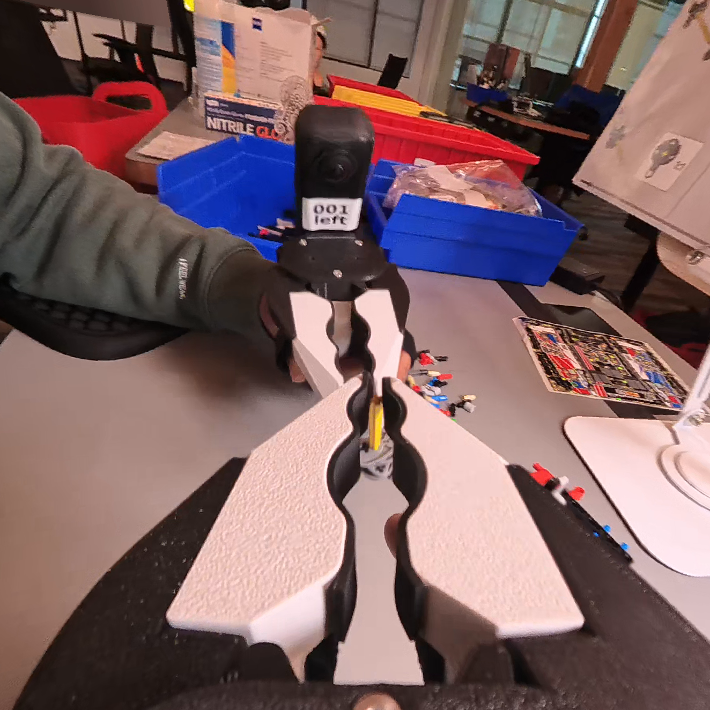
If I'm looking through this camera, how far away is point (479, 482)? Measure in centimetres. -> 8.5 centimetres
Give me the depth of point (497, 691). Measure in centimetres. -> 4.5 centimetres
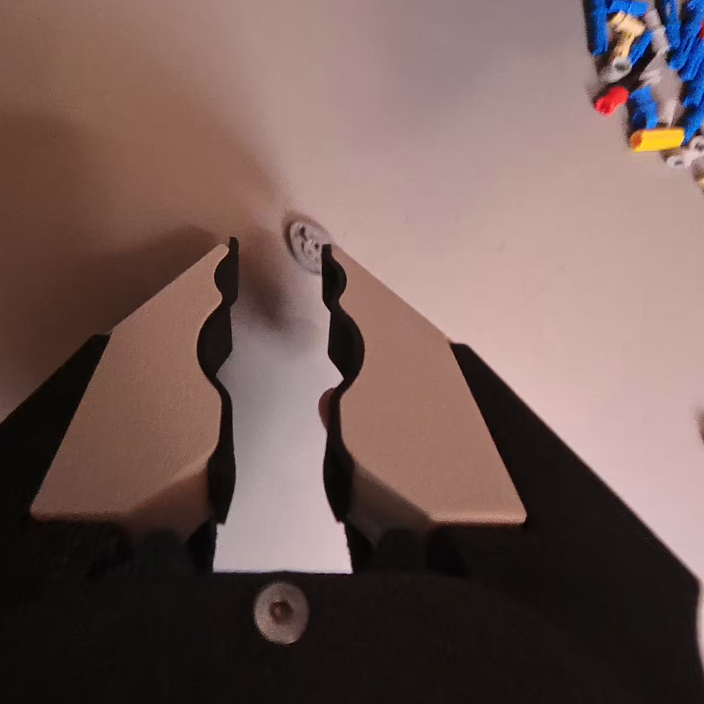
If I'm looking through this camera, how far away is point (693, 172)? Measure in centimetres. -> 19.7 centimetres
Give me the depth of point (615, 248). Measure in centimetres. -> 19.4 centimetres
